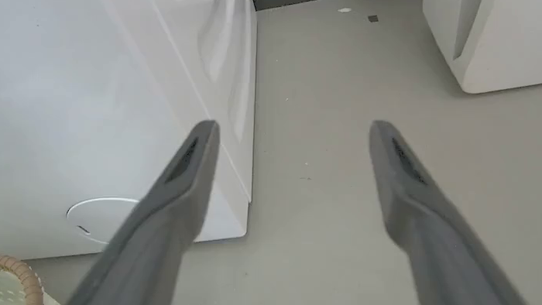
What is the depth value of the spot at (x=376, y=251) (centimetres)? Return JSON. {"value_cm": 42.8}
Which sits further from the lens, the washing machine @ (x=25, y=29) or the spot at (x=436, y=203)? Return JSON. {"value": "washing machine @ (x=25, y=29)"}
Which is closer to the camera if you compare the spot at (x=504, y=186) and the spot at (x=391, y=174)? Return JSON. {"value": "spot at (x=391, y=174)"}
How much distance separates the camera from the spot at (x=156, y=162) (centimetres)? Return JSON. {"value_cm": 32.4}
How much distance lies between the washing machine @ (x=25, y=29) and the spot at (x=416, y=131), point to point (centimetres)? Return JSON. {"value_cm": 45.0}
